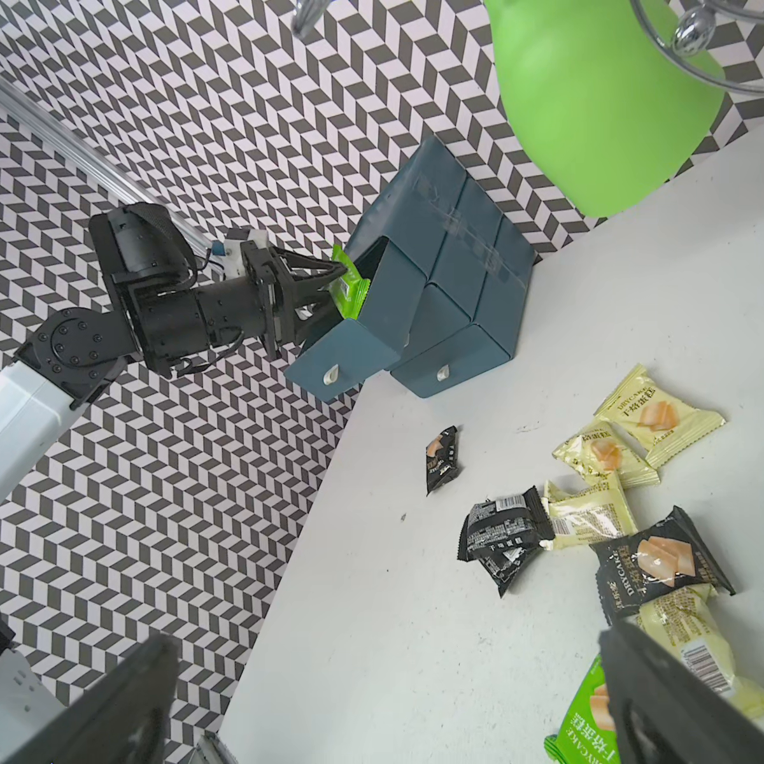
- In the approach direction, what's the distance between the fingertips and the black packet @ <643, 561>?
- 13.7 cm
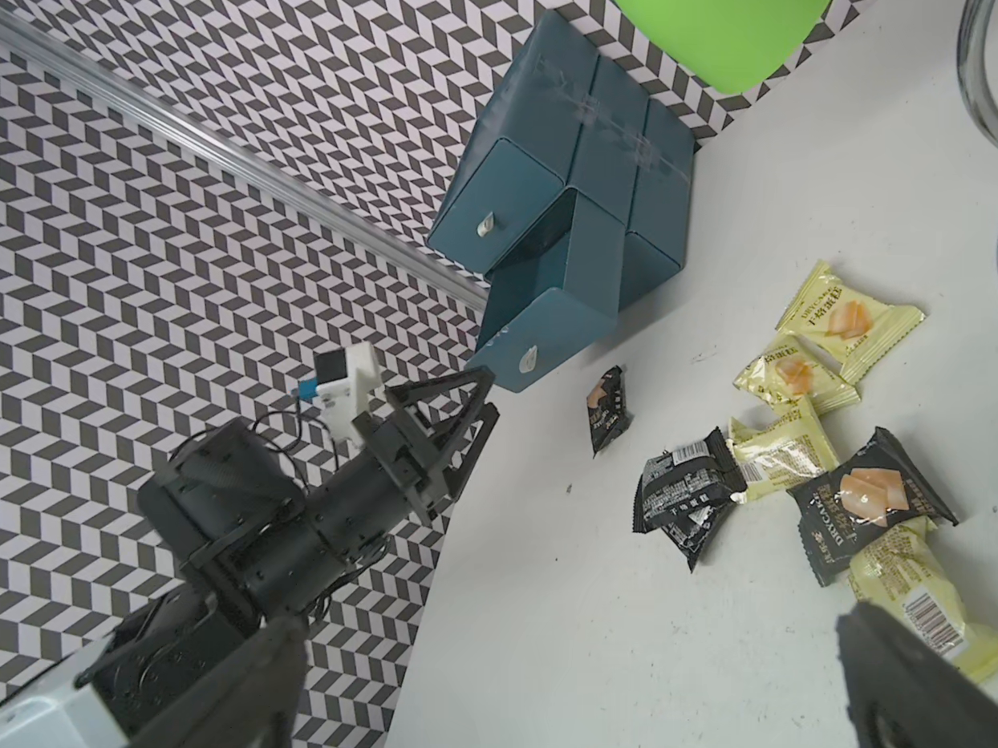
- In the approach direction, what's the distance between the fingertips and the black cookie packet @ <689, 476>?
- 21.5 cm
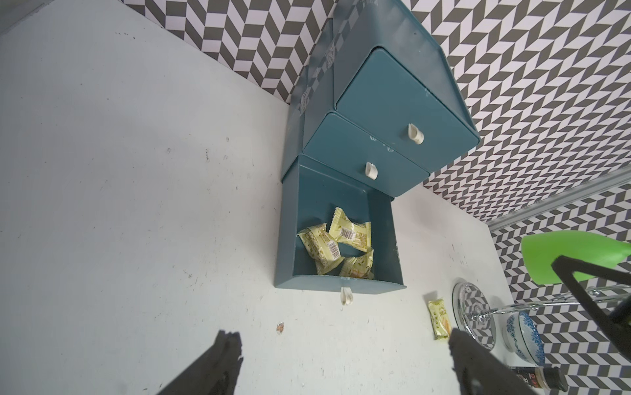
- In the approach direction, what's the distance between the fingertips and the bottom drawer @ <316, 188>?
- 31.7 cm
